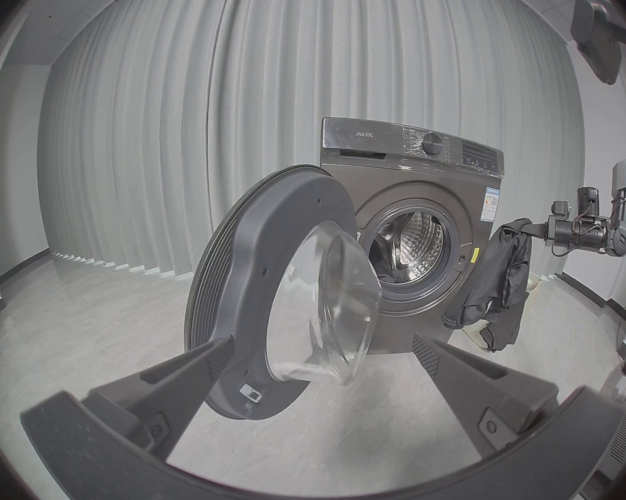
Compare the depth of the open door seen at (275, 291) and the spot at (341, 204); which is closer to the camera? Tell me briefly.
That would be the open door seen at (275, 291).
Give the 3D distance separating the open door seen at (275, 291) and the spot at (381, 92). Tell me briefly.
Looks like 113.3cm.
Which one is less deep in the scene, the spot at (243, 155) or the spot at (434, 138)? Tell me briefly.
Pretty sure it's the spot at (434, 138).
The spot at (365, 141) from the spot at (488, 236), distance? Tell me briefly.
Straight line: 52.8cm.
Depth reading at the spot at (365, 141)? Tell me briefly.
Around 42.9cm.
Measure how much further back the spot at (381, 92) is relative to the spot at (488, 236). Tell me briefly.
Something like 28.7cm.
What's the distance to the spot at (250, 107) from the camera position? Tell me briefly.
The depth is 83.3cm.
How far do you reckon the spot at (341, 204) is from the spot at (434, 138)? Tell me briefly.
It's about 35.0cm.
